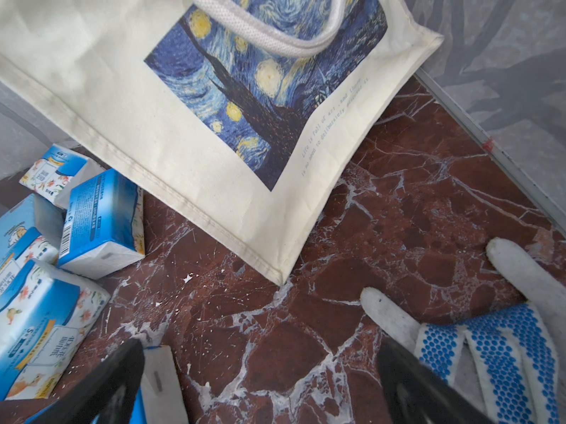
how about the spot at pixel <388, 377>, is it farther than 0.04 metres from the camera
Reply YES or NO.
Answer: YES
